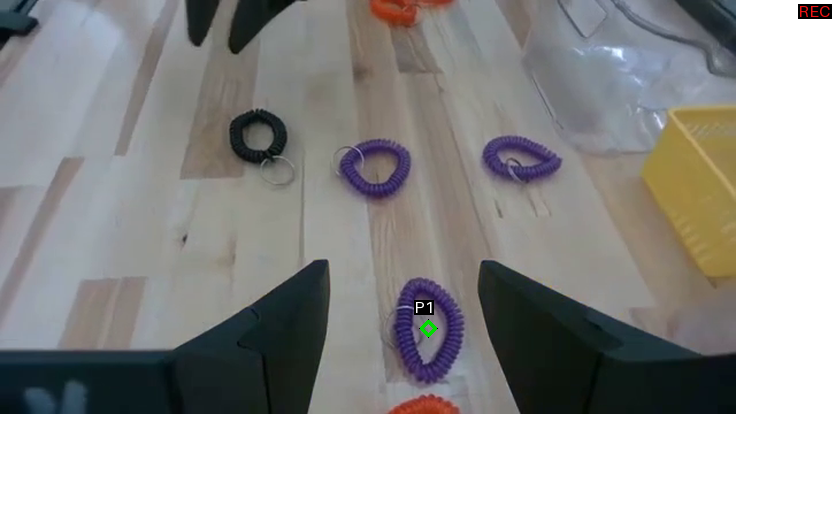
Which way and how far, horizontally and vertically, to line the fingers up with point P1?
2.3 centimeters to the right, 8.3 centimeters down
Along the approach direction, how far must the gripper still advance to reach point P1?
8.0 centimeters
